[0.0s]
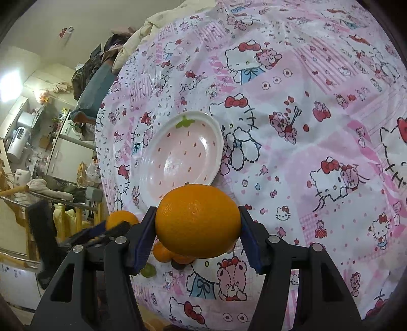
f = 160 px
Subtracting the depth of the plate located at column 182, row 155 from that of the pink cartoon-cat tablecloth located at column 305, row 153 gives -14 centimetres.
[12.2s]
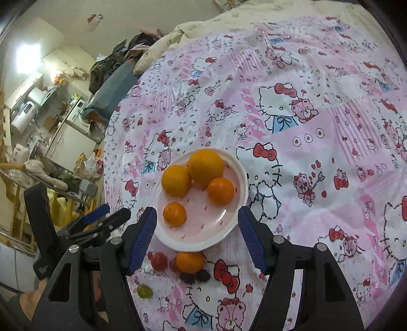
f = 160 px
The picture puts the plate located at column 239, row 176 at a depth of 25 centimetres.
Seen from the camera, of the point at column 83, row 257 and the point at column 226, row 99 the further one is the point at column 226, row 99.
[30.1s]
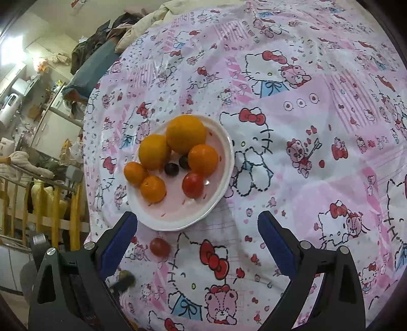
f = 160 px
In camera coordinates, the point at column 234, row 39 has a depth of 29 centimetres.
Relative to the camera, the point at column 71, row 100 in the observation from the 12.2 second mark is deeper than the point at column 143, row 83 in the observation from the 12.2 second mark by 143 centimetres.
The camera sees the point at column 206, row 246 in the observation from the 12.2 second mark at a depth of 21 centimetres.
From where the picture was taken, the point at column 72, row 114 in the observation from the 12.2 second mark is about 190 centimetres away.
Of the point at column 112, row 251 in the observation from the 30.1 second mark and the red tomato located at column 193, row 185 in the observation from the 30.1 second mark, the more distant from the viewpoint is the red tomato located at column 193, row 185 in the observation from the 30.1 second mark.
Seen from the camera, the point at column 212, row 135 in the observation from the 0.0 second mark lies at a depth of 26 centimetres.
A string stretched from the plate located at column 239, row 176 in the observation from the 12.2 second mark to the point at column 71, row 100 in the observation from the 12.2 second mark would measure 320 centimetres.
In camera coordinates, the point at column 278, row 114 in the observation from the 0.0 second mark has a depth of 19 centimetres.
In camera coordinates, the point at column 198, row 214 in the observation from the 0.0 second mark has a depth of 9 centimetres.
